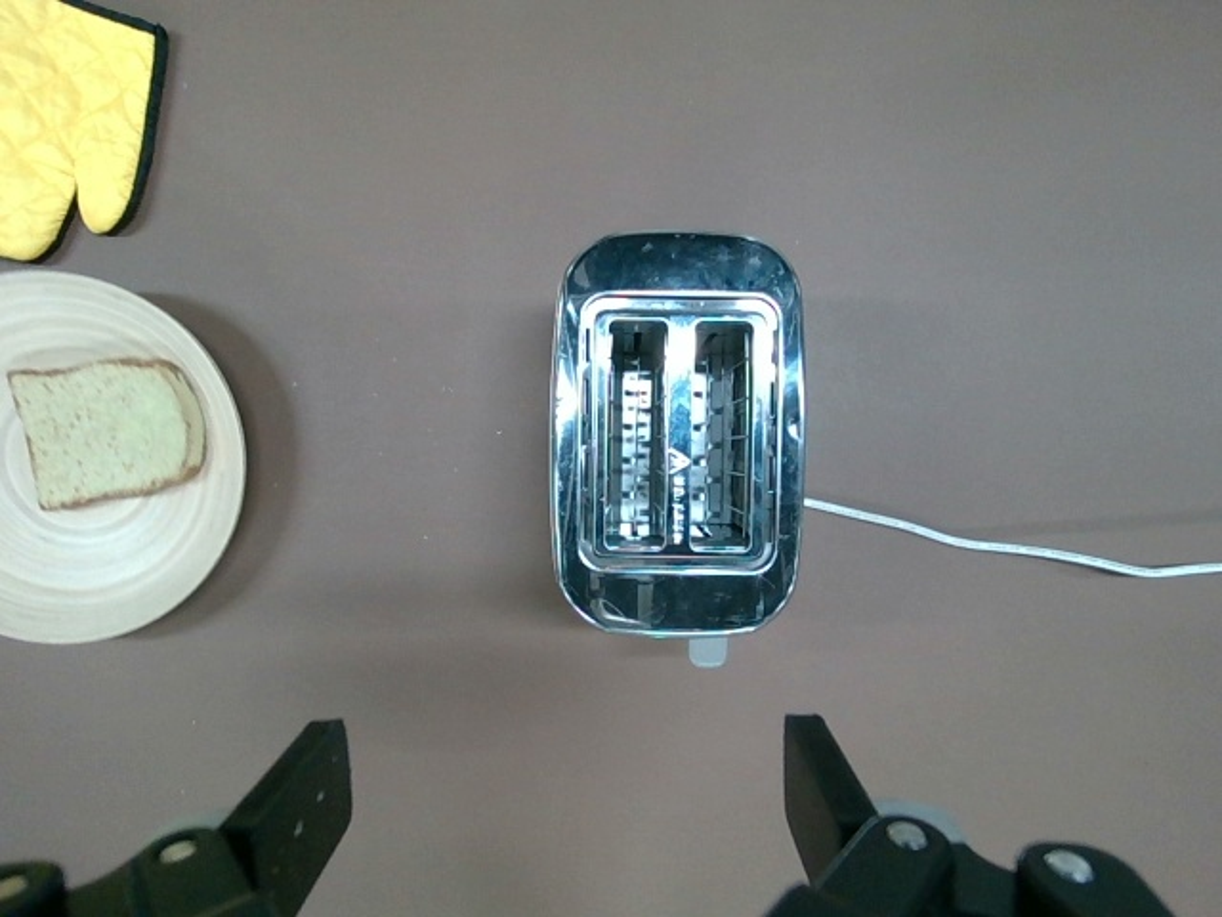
From the camera's view, which side of the toast should you push, right or left, to slide it away from the toaster?

right

Suppose someone mistakenly exchanged the positions of the toast and the toaster. Would the toaster end up on the left or right of the toast from this camera's view?

left

